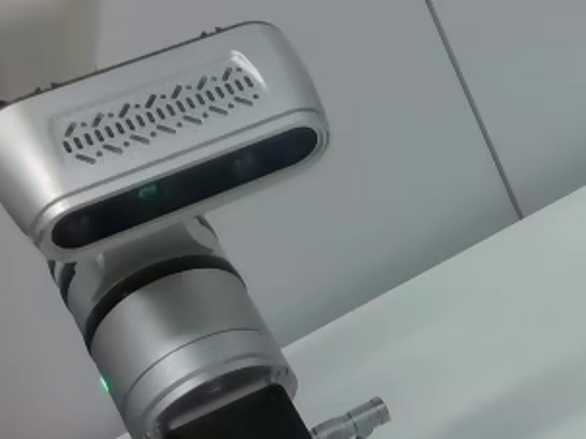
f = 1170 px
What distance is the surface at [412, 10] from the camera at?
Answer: Approx. 79.6 centimeters.
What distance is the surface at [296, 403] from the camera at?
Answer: Approx. 70.0 centimeters.
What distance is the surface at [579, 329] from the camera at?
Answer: Approx. 61.5 centimeters.
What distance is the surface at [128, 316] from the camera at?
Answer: Approx. 40.6 centimeters.
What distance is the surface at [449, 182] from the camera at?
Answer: Approx. 82.7 centimeters.
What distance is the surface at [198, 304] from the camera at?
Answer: Approx. 40.5 centimeters.
